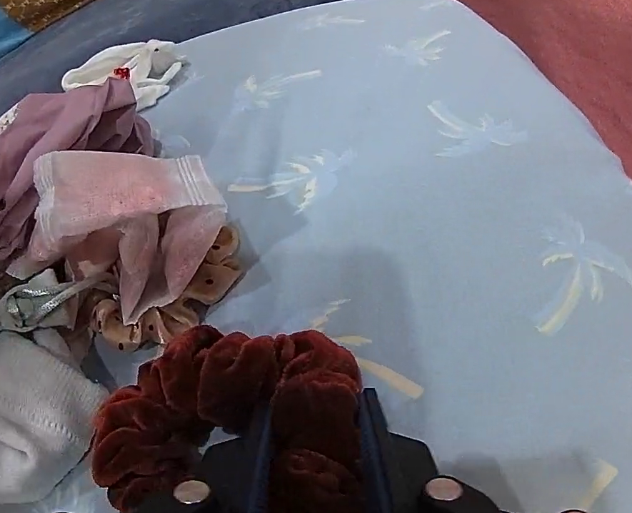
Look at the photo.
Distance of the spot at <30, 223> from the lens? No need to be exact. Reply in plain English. In camera coordinates, the spot at <30, 223> has a depth of 0.14 m.
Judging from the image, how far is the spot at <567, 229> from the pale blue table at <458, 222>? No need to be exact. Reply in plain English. The spot at <567, 229> and the pale blue table at <458, 222> are 0.04 m apart.
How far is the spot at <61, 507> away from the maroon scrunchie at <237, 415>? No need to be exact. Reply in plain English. As the crow flies, the spot at <61, 507> to the maroon scrunchie at <237, 415> is 0.08 m.
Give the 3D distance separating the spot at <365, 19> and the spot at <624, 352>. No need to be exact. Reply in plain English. The 3D distance between the spot at <365, 19> and the spot at <624, 352> comes to 0.27 m.
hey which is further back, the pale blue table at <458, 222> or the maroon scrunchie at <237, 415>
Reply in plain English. Out of the pale blue table at <458, 222> and the maroon scrunchie at <237, 415>, the one further from the camera is the pale blue table.
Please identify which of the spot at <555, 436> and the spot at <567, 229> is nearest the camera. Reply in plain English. Checking the spot at <555, 436> against the spot at <567, 229>, the one with less depth is the spot at <555, 436>.
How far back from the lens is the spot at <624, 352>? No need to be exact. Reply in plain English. The scene depth at the spot at <624, 352> is 0.11 m.
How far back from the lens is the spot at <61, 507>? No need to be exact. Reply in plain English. Judging by eye, the spot at <61, 507> is 0.12 m from the camera.
